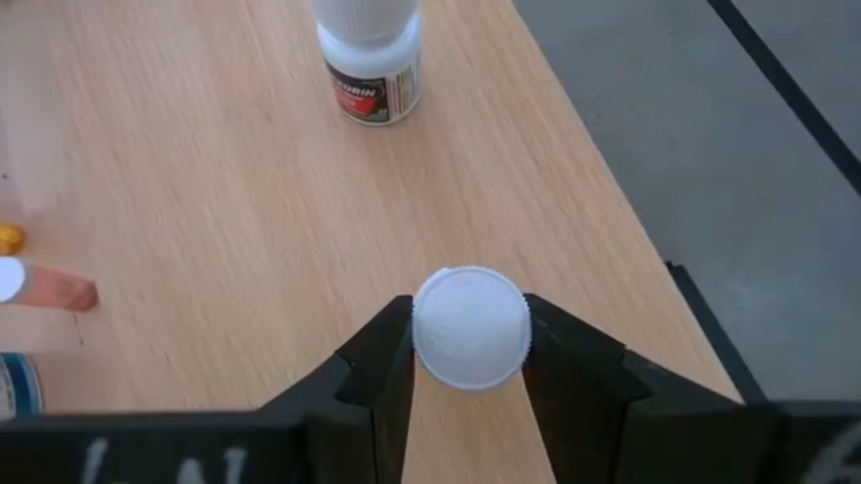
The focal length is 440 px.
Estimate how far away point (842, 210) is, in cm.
105.6
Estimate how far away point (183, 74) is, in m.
0.181
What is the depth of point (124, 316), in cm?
29.5
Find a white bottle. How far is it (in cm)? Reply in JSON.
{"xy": [369, 28], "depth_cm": 12.9}
